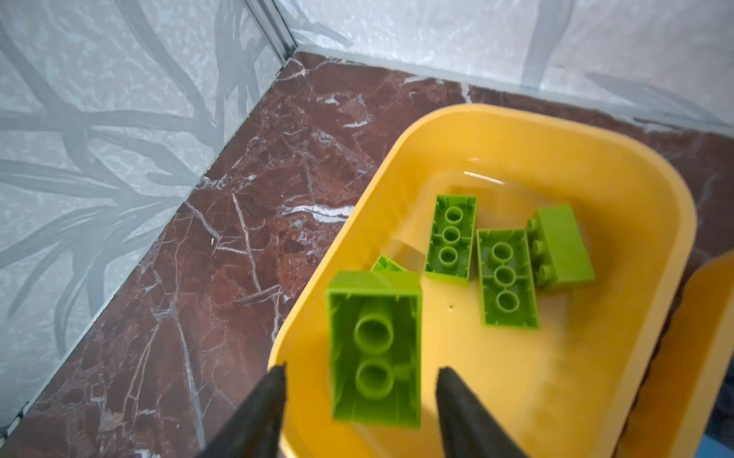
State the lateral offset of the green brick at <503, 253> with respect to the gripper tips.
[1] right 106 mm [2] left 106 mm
[1] right 106 mm

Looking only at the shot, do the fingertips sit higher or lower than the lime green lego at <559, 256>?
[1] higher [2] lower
[2] lower

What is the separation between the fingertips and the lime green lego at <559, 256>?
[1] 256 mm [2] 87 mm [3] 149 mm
[3] 149 mm

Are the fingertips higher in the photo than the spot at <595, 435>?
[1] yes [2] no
[1] yes

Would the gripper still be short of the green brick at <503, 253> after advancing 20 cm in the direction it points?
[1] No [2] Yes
[1] No

